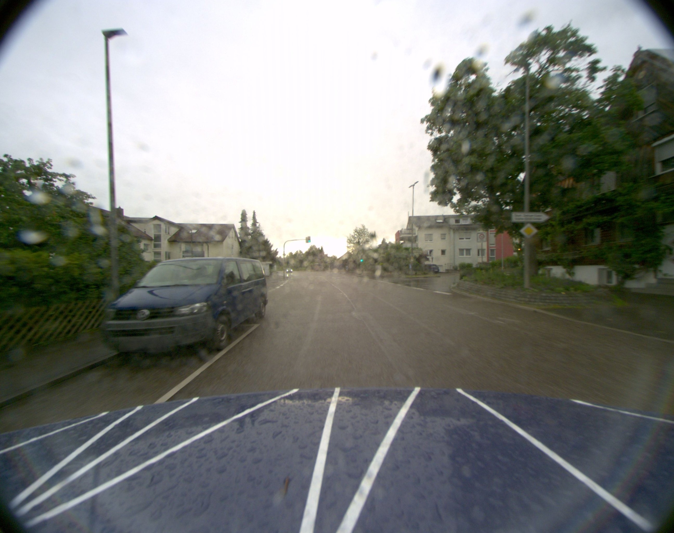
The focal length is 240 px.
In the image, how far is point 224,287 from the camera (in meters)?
4.95

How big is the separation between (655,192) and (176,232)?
48.2 meters

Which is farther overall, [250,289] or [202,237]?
[202,237]

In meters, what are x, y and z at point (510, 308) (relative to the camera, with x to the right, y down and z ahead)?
(5.54, 1.27, 7.61)

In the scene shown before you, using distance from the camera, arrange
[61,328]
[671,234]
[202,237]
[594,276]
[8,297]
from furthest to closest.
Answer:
1. [202,237]
2. [594,276]
3. [671,234]
4. [61,328]
5. [8,297]

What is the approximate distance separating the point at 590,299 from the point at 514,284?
293cm

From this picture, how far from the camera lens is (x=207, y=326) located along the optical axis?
13.9 ft

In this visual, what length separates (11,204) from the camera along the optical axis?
8.20 meters

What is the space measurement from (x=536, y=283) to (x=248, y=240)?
47338 mm

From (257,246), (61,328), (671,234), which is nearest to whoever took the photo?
(61,328)

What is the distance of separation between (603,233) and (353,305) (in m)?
12.8

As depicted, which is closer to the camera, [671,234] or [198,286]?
[198,286]

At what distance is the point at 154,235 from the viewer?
3485 cm

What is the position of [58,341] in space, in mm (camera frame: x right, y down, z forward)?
(-6491, 1667, 5492)

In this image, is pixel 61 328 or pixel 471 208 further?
pixel 471 208

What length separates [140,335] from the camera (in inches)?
148

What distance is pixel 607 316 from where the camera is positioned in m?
6.34

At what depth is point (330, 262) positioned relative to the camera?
2979 inches

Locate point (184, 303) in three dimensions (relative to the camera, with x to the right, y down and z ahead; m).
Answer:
(-2.73, 0.61, 4.19)

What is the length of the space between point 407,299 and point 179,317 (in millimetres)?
9077

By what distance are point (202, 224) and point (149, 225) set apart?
8124 mm

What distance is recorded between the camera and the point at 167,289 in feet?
16.9

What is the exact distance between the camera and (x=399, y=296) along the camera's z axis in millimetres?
12377
